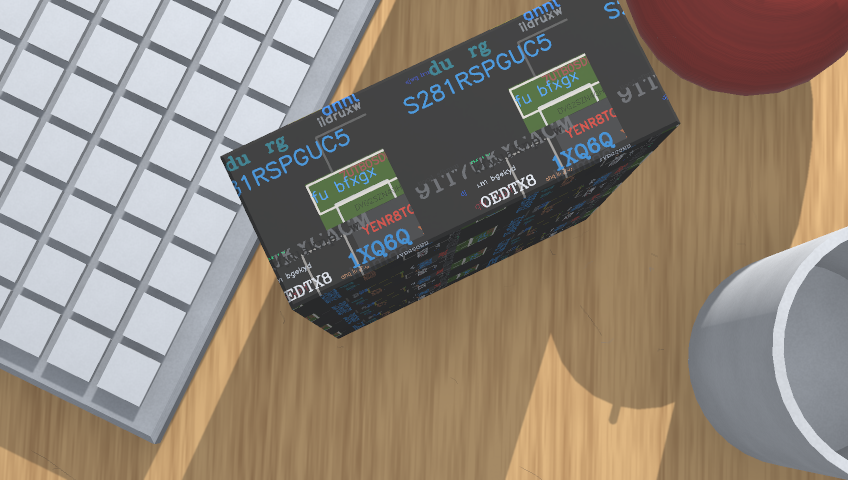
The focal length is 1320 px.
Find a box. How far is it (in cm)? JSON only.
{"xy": [452, 162], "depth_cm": 29.7}
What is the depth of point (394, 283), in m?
0.353
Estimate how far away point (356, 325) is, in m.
0.441
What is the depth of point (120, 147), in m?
0.455
